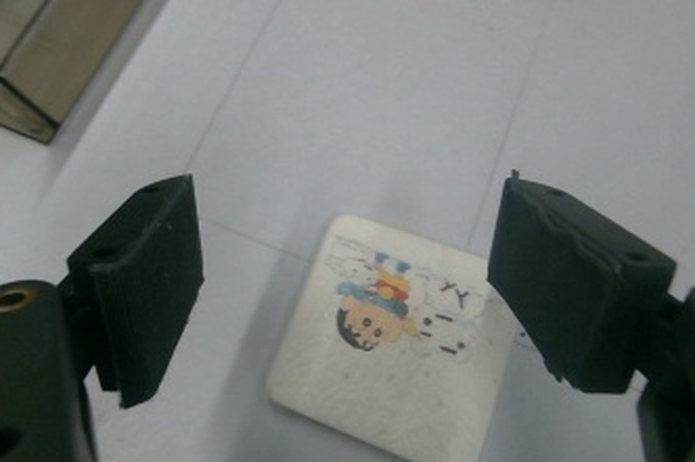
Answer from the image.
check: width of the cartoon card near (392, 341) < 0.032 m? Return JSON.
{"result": false}

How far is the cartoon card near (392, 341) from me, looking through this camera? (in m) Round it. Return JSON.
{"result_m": 0.12}

